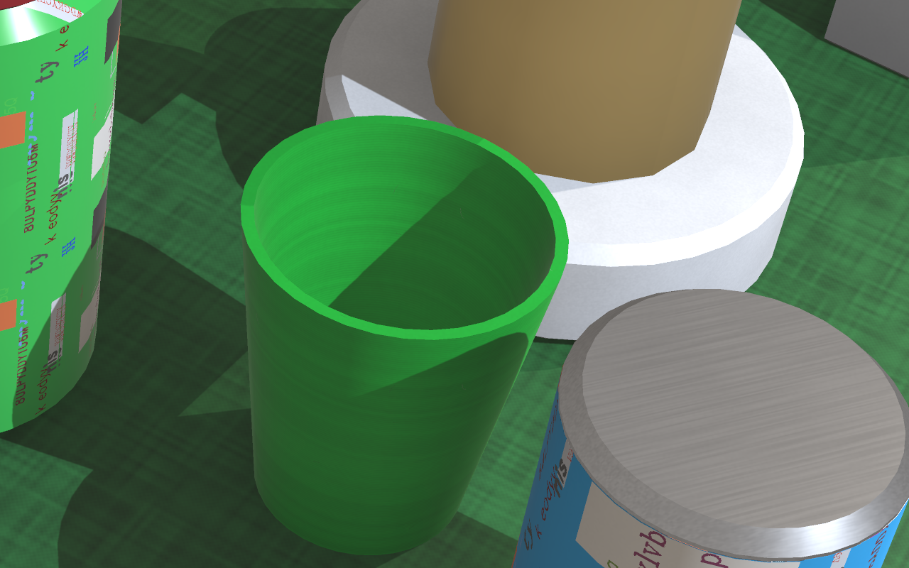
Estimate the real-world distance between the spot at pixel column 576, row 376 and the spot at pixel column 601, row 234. 14.9 centimetres.
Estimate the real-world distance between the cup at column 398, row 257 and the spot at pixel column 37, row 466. 10.1 centimetres.
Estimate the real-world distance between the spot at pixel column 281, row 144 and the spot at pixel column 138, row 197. 11.5 centimetres.
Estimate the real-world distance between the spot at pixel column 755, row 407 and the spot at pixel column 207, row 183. 23.5 centimetres.
